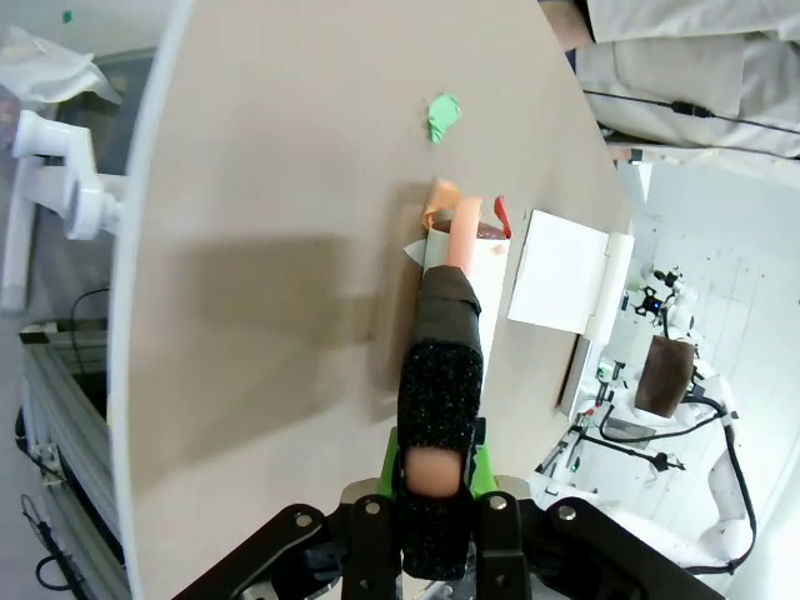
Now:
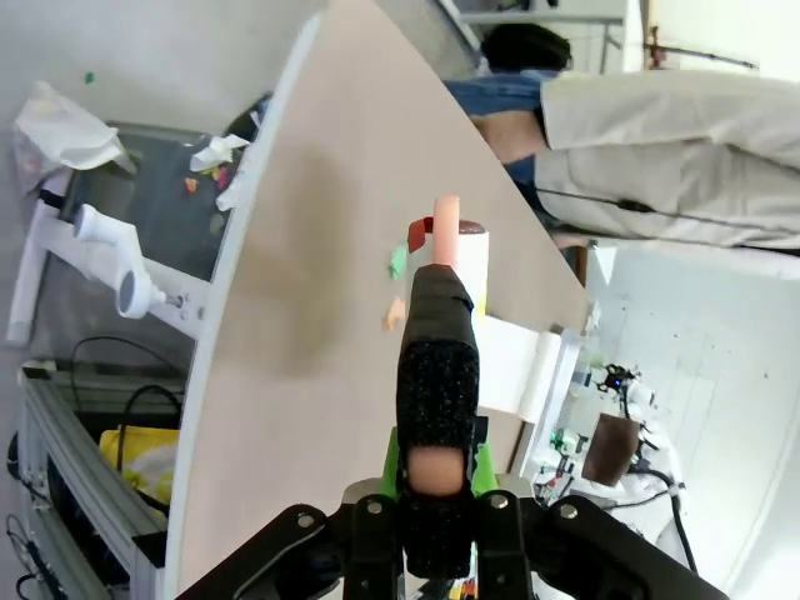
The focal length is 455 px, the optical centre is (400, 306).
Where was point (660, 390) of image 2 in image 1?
[695, 314]
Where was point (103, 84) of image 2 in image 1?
[83, 21]
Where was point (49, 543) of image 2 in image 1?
[62, 521]
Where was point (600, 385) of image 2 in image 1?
[638, 308]
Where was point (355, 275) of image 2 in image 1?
[380, 135]
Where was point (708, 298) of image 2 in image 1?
[739, 220]
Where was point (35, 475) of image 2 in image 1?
[44, 449]
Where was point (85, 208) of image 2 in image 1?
[25, 115]
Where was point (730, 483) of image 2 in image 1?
[766, 412]
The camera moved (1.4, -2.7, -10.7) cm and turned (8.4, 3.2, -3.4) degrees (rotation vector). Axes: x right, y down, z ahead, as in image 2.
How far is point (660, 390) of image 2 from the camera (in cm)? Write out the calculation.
Same point in image 1: (695, 314)
Lens distortion: too large to triangulate
Depth: about 351.5 cm
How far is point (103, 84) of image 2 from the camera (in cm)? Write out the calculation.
Same point in image 1: (83, 21)
Lens distortion: too large to triangulate
Depth: about 78.5 cm
